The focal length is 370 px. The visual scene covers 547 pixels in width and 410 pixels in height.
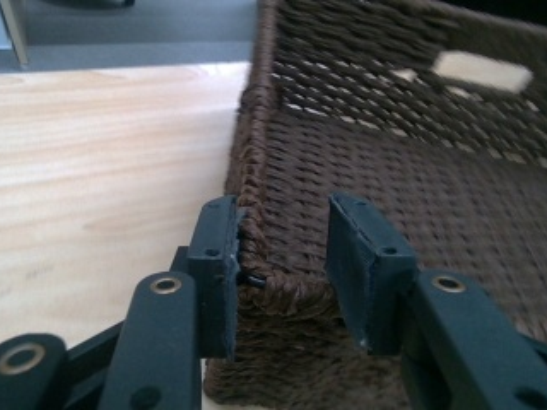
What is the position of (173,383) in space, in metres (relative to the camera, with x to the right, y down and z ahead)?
(-0.014, 0.024, 0.049)

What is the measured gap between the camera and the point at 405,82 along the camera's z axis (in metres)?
0.330

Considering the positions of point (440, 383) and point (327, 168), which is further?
point (327, 168)

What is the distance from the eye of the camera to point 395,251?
3.14 inches

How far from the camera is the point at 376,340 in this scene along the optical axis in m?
0.083

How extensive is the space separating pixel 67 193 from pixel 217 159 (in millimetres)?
112

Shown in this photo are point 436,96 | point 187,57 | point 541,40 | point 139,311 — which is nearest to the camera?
point 139,311

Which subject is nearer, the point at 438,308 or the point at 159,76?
the point at 438,308

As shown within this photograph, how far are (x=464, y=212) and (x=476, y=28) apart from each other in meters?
0.141

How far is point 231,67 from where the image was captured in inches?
15.26

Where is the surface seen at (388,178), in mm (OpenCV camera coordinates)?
(95, -22, 316)

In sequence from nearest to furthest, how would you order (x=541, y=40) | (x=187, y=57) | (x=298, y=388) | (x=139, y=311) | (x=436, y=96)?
1. (x=139, y=311)
2. (x=298, y=388)
3. (x=541, y=40)
4. (x=436, y=96)
5. (x=187, y=57)

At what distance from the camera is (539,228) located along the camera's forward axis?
32.4 centimetres

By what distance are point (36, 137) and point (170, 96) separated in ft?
0.387

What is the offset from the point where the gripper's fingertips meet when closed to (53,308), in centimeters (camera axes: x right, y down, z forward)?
(-12.0, 4.9, 7.8)

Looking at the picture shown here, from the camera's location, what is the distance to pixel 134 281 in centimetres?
21.3

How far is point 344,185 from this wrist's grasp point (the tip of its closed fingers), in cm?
19.0

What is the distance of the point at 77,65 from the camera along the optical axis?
1236mm

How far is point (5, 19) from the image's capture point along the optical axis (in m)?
1.074

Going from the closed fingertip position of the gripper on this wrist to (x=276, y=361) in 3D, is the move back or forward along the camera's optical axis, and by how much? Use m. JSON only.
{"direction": "forward", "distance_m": 0.032}

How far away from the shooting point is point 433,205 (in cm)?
31.0

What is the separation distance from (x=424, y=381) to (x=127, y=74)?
354mm

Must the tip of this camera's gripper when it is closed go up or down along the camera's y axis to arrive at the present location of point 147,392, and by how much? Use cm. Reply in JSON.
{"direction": "down", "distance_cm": 1.8}

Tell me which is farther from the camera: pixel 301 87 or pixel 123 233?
pixel 301 87

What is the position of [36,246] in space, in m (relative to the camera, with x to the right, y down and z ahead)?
(-0.142, 0.025, 0.211)

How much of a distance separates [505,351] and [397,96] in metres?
0.313

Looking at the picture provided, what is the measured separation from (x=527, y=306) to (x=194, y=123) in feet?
0.929
